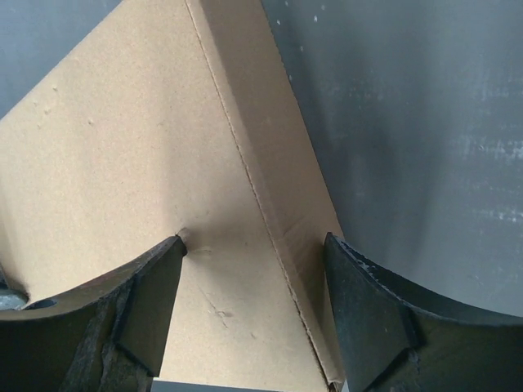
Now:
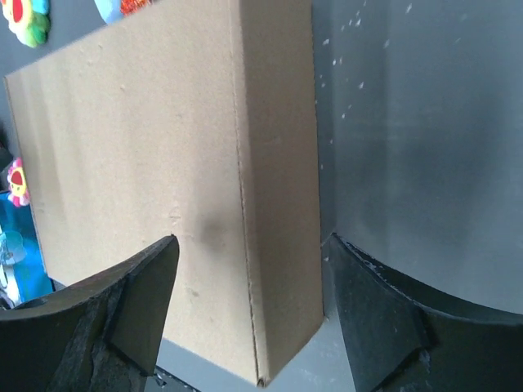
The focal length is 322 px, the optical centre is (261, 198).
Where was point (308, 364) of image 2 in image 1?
hidden
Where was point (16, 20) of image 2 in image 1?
out of view
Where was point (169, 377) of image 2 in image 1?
hidden
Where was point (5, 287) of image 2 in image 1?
out of view
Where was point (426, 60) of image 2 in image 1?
out of view
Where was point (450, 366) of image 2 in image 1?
on the gripper
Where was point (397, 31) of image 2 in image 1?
out of view
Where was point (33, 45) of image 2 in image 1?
out of view
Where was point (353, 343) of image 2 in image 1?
on the gripper
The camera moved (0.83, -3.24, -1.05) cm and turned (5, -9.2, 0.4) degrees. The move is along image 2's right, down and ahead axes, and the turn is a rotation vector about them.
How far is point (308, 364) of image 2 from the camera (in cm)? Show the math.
Match in image 1: hidden, so can't triangulate
Estimated depth ≈ 21.1 cm
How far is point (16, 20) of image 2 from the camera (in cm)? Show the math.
Match in image 1: out of view, so can't triangulate
Estimated depth ≈ 32.8 cm
